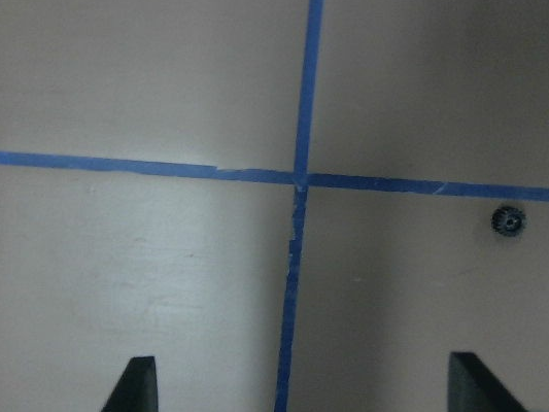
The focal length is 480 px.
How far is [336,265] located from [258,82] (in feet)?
0.488

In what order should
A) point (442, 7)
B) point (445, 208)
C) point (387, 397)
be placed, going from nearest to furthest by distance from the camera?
point (442, 7) < point (445, 208) < point (387, 397)

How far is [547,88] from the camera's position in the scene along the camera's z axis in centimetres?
34.5

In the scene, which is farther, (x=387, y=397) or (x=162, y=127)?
(x=387, y=397)

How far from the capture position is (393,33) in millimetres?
338

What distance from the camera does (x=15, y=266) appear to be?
368mm

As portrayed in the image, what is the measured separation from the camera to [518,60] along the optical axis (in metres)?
0.341

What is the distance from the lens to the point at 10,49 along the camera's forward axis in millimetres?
340

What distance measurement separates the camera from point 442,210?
36.0 cm

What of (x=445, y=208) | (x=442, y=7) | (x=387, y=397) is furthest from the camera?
(x=387, y=397)

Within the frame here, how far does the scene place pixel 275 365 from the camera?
382mm

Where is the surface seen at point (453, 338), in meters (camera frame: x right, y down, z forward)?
(0.139, 0.103, 0.378)

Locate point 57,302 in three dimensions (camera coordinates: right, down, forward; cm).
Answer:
(-17.1, 7.6, 37.3)

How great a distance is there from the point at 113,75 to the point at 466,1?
0.256m

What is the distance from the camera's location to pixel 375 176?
1.167ft

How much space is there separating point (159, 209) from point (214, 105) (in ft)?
0.292

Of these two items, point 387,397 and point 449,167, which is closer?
point 449,167

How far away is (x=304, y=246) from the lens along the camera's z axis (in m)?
0.365

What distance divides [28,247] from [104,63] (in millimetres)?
153

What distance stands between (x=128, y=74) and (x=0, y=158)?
0.117 m

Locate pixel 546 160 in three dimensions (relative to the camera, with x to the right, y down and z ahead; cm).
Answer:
(19.9, -3.4, 35.4)

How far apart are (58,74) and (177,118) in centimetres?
9.3
